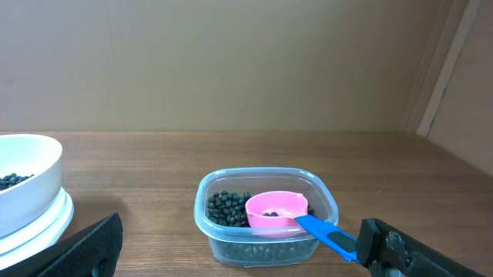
<question>Is the separation between the bowl near 27,181 and the tool tip below 0.2 m? Return a boolean.</question>
<answer>false</answer>
